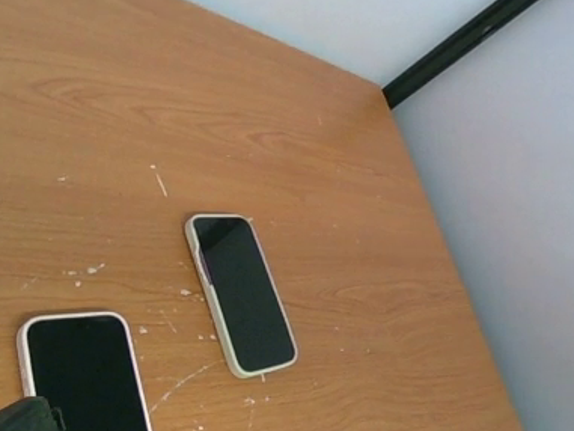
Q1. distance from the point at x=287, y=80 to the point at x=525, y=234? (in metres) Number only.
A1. 0.405

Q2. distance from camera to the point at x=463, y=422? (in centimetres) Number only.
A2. 68.0

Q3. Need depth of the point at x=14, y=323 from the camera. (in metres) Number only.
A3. 0.399

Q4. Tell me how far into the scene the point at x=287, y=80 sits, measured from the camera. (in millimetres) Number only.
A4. 790

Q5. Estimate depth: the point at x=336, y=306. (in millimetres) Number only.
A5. 629

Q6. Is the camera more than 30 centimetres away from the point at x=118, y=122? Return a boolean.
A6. true

